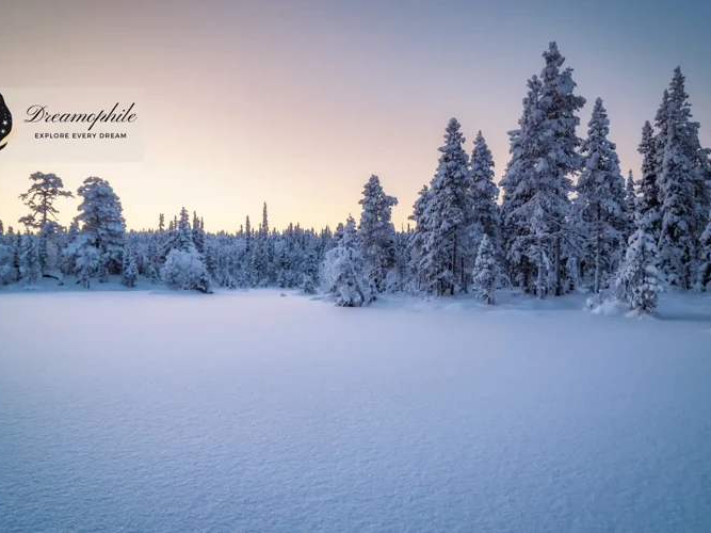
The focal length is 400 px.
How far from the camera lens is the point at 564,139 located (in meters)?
28.0

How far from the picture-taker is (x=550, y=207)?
89.1 feet

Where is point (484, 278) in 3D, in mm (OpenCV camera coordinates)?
(8984, 852, 27754)

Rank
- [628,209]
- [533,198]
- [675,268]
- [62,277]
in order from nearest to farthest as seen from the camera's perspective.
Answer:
[533,198]
[675,268]
[628,209]
[62,277]

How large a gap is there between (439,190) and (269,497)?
32.4 meters

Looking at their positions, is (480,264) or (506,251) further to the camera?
(506,251)

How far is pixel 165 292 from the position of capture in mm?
44272

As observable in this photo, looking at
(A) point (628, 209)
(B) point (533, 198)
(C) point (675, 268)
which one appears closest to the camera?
(B) point (533, 198)

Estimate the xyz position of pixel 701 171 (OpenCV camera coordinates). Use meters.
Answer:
(29.59, -8.15, 34.24)

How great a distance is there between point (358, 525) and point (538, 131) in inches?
1177

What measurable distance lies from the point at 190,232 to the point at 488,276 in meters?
50.1

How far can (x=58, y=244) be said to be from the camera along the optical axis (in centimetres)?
5434

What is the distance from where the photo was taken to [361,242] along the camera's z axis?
42136mm

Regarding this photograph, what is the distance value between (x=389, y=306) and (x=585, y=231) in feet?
53.2

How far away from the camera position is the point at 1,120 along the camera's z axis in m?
20.6

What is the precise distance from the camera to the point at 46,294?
4033 centimetres

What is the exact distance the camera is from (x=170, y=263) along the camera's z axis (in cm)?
4651

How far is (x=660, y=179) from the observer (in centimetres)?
3275

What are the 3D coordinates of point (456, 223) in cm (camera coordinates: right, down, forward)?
(824, -352, 3239)

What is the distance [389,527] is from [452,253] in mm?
30731

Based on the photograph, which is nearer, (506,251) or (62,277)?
(506,251)

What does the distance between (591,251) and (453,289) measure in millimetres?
16512

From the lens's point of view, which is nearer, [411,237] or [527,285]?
[527,285]
